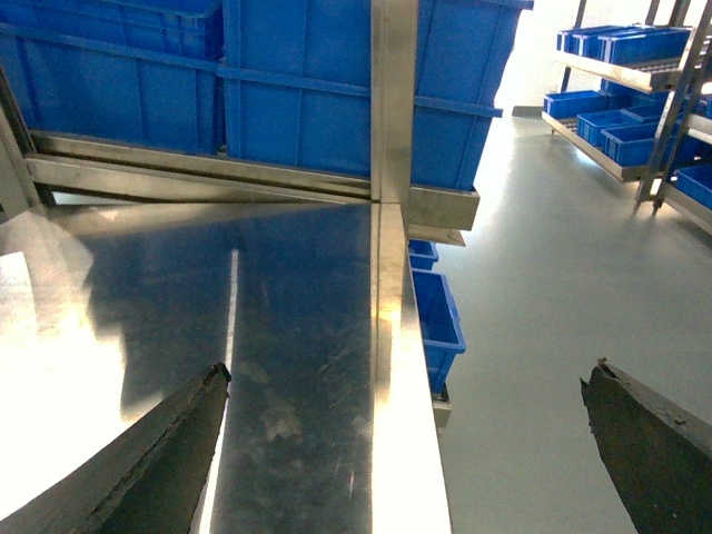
Query: Is the steel table near (277, 335) nearer to the point the photo was taken from than the spot at pixel (265, 141)?
Result: Yes
Query: How far away does the spot at pixel (426, 378) sit from the point where this was shot?
Result: 15.8 in
Query: Tell which is farther away: the spot at pixel (156, 381) or the spot at pixel (92, 39).
Result: The spot at pixel (92, 39)
